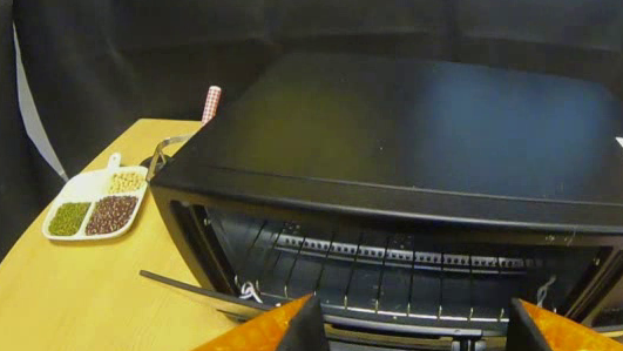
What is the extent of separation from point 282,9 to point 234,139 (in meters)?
0.416

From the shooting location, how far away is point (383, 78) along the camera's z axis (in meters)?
0.298

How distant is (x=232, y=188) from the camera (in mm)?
188

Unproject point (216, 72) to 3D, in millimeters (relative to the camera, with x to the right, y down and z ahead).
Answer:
(-180, -202, 640)

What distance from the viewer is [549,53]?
1.582ft

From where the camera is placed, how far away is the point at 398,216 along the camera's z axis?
0.524 feet

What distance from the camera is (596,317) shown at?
168mm

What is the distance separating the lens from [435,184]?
0.173 m

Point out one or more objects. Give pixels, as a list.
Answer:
- wire rack [392, 277]
- wooden table [51, 312]

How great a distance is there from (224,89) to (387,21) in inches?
12.42

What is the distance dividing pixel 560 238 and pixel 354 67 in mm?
248

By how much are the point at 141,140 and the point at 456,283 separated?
21.72 inches

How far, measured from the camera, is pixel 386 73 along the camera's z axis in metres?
0.309

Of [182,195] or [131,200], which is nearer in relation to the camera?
[182,195]

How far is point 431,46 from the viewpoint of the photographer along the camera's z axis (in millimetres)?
529

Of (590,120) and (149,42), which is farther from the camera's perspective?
(149,42)

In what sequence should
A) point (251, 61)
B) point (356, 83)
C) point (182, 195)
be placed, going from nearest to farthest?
point (182, 195) < point (356, 83) < point (251, 61)

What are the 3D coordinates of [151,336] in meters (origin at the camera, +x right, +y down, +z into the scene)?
(-0.169, 0.174, 0.310)
